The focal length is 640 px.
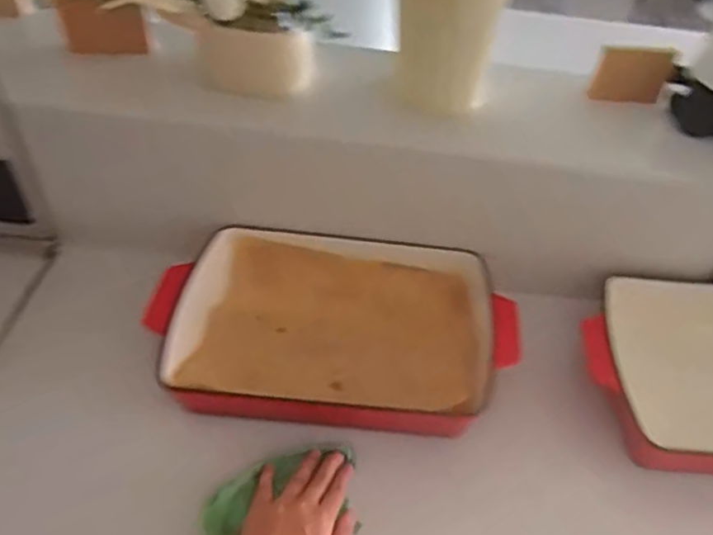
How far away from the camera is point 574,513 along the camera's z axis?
0.690 meters

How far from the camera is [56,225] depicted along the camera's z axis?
0.816m

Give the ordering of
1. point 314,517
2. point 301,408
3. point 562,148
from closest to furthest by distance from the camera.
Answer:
point 314,517 < point 301,408 < point 562,148

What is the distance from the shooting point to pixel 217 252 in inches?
30.29

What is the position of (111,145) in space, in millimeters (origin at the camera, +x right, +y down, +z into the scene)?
(-262, -132, 722)

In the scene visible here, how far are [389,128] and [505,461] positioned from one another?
0.403 meters

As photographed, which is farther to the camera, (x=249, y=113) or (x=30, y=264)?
(x=30, y=264)

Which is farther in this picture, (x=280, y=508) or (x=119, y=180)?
(x=119, y=180)

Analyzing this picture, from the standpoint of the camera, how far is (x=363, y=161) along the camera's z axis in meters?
0.776

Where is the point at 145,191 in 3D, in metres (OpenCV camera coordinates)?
(-0.244, -0.089, 0.775)

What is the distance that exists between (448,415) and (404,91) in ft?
1.170

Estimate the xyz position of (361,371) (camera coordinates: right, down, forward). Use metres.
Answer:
(0.007, 0.115, 0.710)

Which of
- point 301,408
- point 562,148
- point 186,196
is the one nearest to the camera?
point 301,408

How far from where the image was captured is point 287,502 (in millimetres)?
567

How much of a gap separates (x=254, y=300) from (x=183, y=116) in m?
0.221

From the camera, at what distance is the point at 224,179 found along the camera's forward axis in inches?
30.08

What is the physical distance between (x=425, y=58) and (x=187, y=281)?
1.163 ft

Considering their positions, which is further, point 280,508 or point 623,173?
point 623,173

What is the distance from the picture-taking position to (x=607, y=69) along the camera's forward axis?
0.717 metres

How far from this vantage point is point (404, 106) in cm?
72.2

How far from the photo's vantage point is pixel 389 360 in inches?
27.94

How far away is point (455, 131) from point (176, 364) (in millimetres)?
390

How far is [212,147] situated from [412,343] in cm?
31.0
